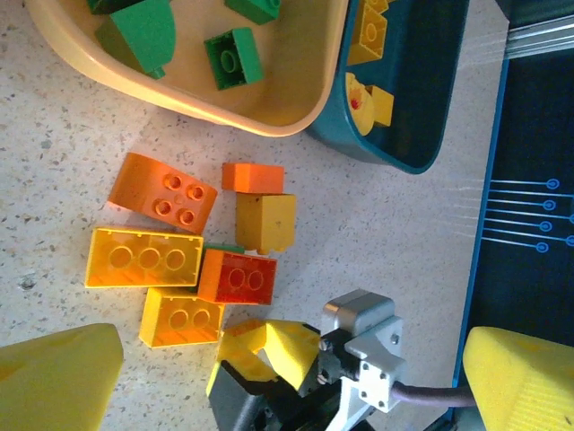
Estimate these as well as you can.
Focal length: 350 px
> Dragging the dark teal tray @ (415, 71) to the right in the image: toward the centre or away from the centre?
away from the centre
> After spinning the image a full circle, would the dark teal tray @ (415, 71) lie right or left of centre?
right
